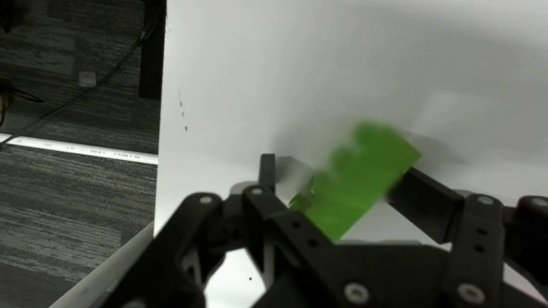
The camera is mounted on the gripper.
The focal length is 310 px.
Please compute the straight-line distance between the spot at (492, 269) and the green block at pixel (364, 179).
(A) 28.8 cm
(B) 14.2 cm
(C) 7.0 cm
C
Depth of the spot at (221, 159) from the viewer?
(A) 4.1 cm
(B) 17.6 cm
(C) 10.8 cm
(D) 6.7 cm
B
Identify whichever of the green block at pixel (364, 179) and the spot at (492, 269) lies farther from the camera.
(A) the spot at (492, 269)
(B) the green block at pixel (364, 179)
B
